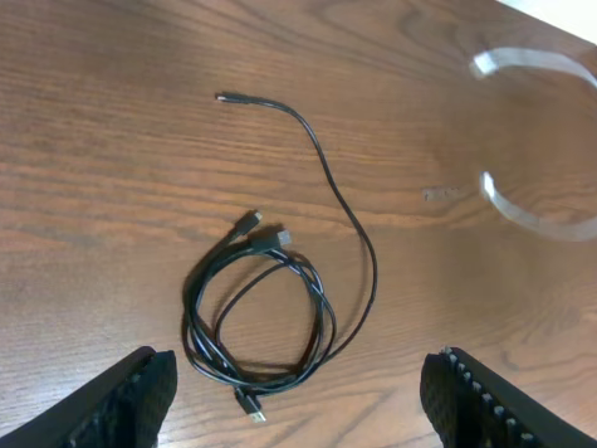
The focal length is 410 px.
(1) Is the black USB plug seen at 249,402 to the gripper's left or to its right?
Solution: left
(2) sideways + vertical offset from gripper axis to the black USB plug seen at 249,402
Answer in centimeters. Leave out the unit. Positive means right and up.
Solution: -4.6, -22.7
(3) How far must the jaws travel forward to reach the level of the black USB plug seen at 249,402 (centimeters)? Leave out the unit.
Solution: 18.6
